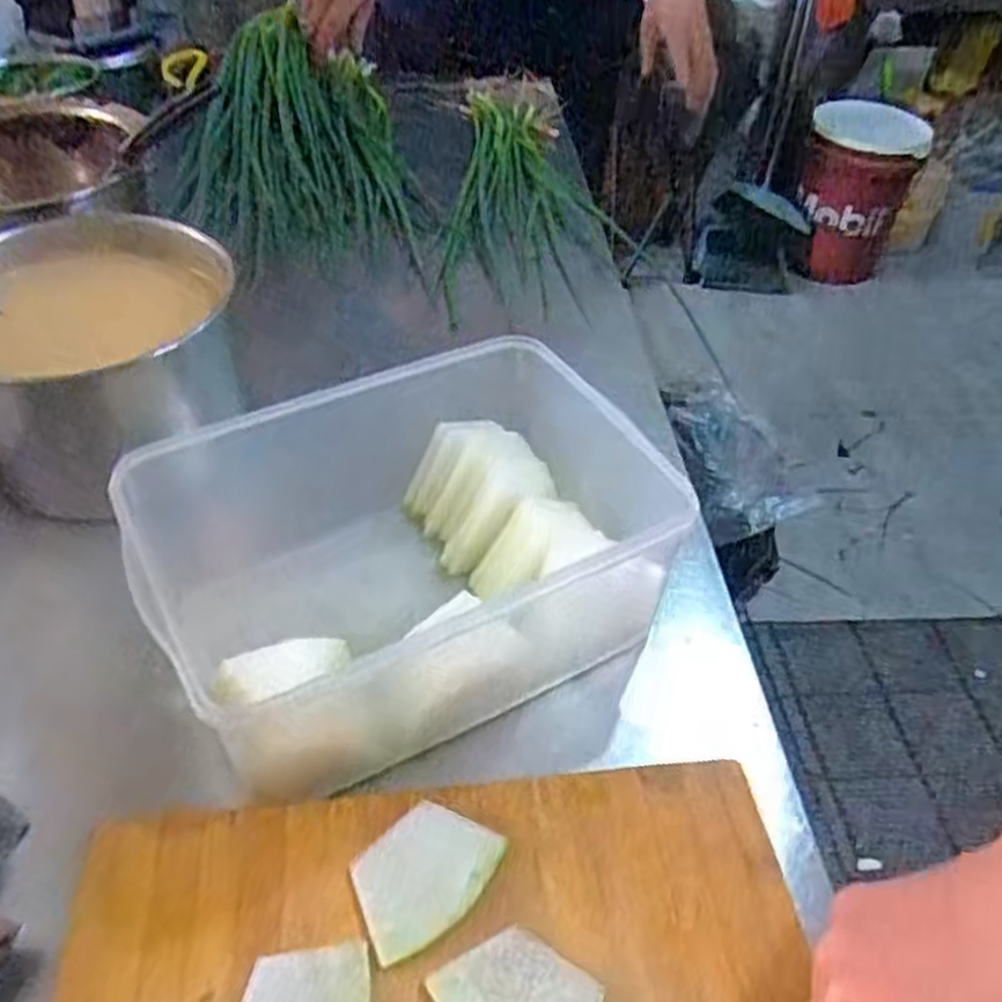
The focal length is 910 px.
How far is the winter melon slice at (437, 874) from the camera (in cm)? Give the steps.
Opposite edges: (374, 953), (505, 837)
True span ≈ 7.8 cm
Span in the image = √((505 - 374)² + (953 - 837)²) = 175 px
Depth = focal length · true span / span in the image = 910 · 7.8 / 175 = 40.6 cm
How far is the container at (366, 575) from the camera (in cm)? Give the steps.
Opposite edges: (113, 511), (697, 511)
True span ≈ 32.6 cm
Span in the image = 697 - 113 = 584 px
Depth = focal length · true span / span in the image = 910 · 32.6 / 584 = 50.8 cm
